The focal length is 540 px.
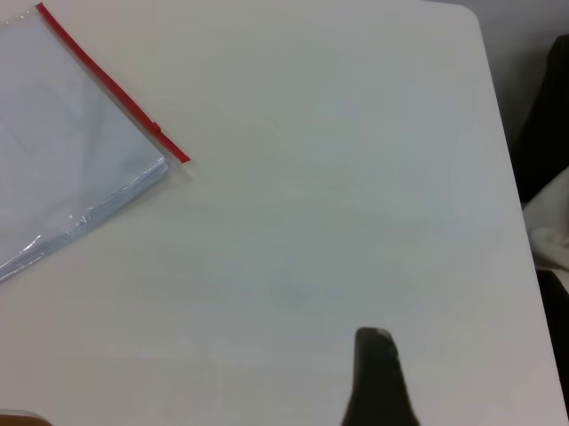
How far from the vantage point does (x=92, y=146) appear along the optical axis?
0.55 metres

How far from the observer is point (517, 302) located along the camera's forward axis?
515 millimetres

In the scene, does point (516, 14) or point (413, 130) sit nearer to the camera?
point (413, 130)

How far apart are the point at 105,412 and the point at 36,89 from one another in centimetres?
35.0

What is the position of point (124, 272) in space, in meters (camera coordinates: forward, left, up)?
(0.491, 0.141, -0.049)

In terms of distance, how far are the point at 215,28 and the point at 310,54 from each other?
0.12 metres

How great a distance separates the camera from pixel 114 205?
522mm

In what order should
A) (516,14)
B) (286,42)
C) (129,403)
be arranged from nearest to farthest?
(129,403) < (286,42) < (516,14)

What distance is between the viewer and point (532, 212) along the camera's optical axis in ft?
2.48

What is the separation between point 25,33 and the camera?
2.035 feet

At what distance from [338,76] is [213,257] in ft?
0.90

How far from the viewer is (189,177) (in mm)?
548

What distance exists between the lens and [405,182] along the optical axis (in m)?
0.57

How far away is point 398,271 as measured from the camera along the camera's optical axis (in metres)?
0.52

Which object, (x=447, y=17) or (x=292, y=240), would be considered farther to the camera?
(x=447, y=17)

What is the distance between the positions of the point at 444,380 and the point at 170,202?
30.1 cm

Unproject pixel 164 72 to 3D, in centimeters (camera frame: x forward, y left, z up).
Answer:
(61.3, 12.9, 16.4)

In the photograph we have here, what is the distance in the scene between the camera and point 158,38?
0.64 metres

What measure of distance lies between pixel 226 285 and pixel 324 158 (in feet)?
0.59

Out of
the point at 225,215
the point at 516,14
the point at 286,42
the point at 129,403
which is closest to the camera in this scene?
the point at 129,403

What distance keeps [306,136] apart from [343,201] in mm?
89

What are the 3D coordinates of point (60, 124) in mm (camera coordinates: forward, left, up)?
(562, 226, 96)
